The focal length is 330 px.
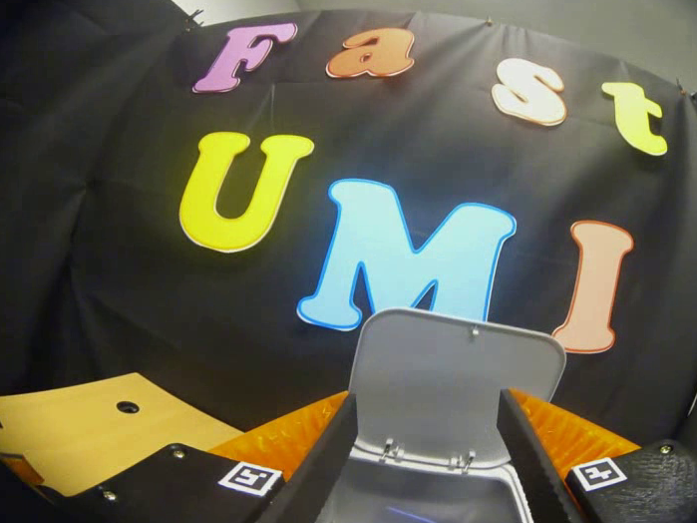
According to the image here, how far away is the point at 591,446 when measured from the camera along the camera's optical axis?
2.70 inches

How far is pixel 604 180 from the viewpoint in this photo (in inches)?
18.59

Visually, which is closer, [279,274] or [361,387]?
[361,387]

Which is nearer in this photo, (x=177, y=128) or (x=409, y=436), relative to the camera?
(x=409, y=436)

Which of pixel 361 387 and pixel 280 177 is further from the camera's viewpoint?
pixel 280 177

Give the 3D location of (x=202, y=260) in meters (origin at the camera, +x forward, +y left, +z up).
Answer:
(0.623, 0.312, 0.003)

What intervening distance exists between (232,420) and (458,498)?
527mm

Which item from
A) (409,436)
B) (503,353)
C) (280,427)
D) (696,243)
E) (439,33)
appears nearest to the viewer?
(280,427)

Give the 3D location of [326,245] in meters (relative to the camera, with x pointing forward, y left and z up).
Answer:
(0.568, 0.040, 0.033)

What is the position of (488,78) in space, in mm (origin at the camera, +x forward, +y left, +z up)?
(558, -287, 481)

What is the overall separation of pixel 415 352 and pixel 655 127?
886 mm

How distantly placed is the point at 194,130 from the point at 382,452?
81.7cm

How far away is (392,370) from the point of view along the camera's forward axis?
0.864ft

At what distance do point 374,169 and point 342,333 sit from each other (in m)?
0.344

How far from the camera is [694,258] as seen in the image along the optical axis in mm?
392

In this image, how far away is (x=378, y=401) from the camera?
0.270 m

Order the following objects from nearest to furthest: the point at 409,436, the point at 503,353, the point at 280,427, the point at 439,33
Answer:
the point at 280,427 < the point at 503,353 < the point at 409,436 < the point at 439,33

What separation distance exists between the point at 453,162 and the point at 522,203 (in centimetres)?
15.7

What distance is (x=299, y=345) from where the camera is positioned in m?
0.564

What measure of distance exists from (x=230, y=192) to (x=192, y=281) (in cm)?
22.5

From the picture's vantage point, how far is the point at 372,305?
0.531 meters

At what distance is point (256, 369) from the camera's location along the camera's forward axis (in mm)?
582

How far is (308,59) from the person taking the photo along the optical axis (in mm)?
647
